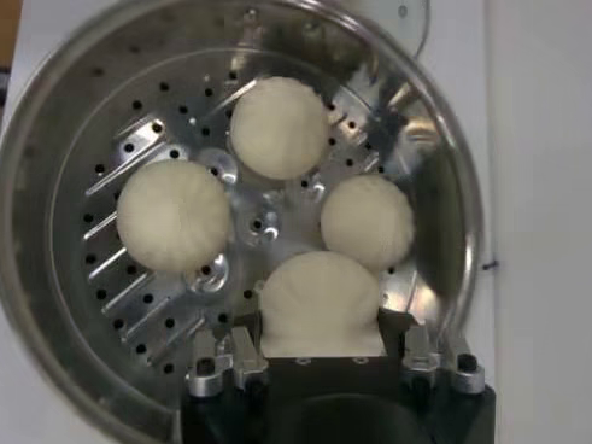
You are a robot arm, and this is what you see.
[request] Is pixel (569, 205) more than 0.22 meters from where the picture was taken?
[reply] yes
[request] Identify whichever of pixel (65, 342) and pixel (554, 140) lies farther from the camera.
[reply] pixel (554, 140)
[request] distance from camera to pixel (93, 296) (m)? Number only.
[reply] 0.267
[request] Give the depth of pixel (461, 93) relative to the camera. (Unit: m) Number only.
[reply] 0.556
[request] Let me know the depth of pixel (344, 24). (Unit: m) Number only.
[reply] 0.281
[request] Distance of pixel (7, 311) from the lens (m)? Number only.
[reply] 0.191
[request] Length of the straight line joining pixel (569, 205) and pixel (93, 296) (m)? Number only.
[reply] 0.495
